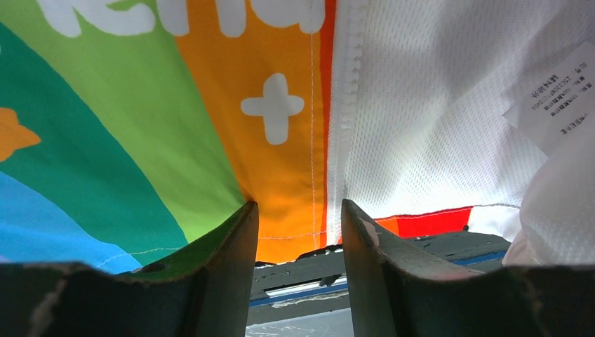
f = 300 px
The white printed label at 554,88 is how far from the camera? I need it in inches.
approx. 4.2 inches
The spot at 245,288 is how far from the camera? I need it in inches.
approx. 4.5 inches
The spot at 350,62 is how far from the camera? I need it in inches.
approx. 3.8 inches
